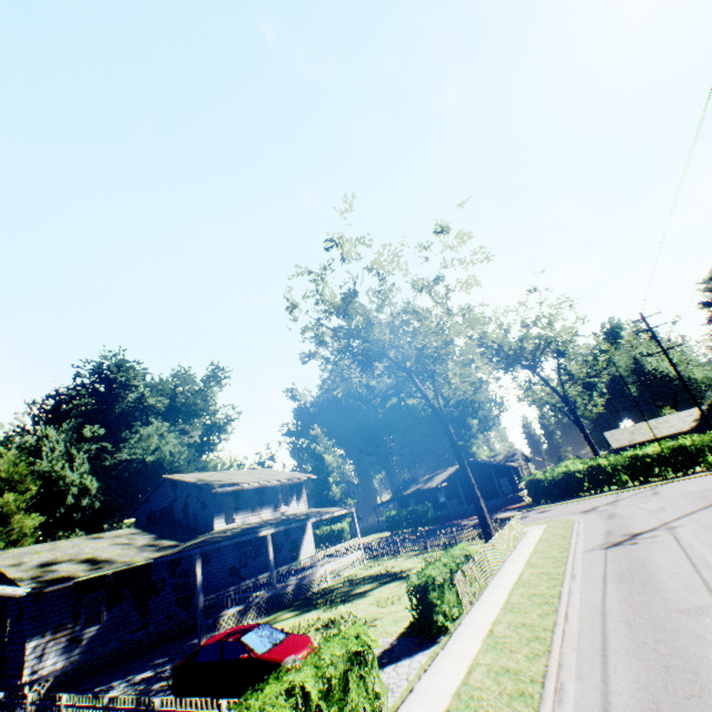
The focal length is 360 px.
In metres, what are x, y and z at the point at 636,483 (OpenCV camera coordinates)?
(28.01, 12.70, 35.50)

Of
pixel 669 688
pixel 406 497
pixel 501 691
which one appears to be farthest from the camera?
pixel 406 497

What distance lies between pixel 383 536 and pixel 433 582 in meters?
37.5

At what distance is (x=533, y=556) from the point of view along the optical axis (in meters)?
17.9

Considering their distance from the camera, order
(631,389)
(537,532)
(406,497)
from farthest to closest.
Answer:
(631,389) > (406,497) > (537,532)

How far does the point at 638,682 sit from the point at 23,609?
2376 cm

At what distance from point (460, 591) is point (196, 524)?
20701mm

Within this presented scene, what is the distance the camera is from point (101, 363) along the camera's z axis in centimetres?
4544

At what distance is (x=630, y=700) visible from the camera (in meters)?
6.66

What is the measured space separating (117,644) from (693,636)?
78.7 feet

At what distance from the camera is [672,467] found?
31.7 meters

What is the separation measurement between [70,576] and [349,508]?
61.8ft

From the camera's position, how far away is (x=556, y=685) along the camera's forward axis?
7645 millimetres

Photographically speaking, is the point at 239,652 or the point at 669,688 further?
the point at 239,652

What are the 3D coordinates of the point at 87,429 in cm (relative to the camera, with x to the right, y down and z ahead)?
(-2906, 800, 3850)

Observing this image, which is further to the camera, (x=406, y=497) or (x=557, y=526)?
(x=406, y=497)

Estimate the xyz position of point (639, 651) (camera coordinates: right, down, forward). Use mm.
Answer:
(6425, 6702, 8078)

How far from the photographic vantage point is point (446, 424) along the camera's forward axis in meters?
26.4

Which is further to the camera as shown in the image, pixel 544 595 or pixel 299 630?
pixel 299 630

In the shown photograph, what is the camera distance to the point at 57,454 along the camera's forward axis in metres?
34.9

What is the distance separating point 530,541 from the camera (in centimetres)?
2159

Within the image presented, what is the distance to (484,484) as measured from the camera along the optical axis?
52875 millimetres

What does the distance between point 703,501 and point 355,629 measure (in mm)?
23824
